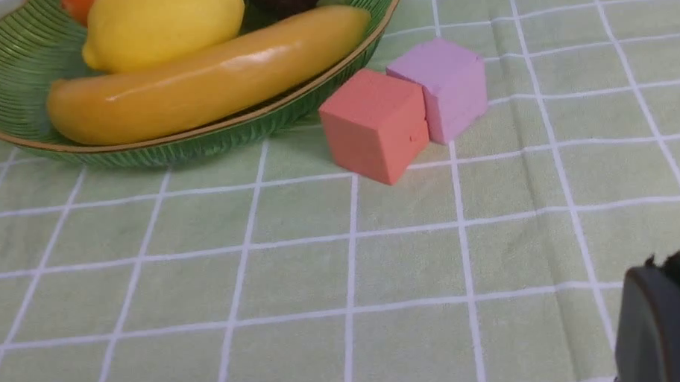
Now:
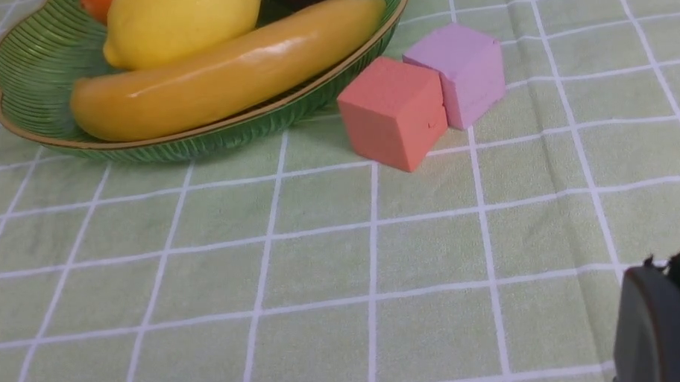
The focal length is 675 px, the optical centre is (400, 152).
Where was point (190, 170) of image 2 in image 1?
[167, 177]
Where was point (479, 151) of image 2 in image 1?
[460, 166]
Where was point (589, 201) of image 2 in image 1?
[568, 219]
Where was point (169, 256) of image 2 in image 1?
[143, 263]
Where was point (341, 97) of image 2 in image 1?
[322, 108]
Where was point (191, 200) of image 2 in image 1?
[167, 207]
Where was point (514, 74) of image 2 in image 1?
[497, 90]
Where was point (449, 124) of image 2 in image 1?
[431, 138]
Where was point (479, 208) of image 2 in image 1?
[459, 223]
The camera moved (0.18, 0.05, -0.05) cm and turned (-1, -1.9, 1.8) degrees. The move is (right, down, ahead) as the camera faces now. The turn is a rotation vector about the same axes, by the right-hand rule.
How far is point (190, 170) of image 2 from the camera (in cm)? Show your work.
Match in image 1: (167, 177)
Lens distortion: small
With the camera's turn undone = (167, 177) rotated by (1, 1.9, -1.8) degrees = (193, 172)
Disparity in x = 193 − 190 = 3 px, too small to triangulate
Estimated depth ≈ 34.6 cm
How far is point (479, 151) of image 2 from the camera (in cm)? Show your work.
Match in image 1: (460, 166)
Lens distortion: small
With the camera's turn undone = (460, 166) rotated by (1, 1.9, -1.8) degrees = (483, 152)
Disparity in x = 483 − 479 = 4 px, too small to triangulate
Estimated depth ≈ 31.7 cm
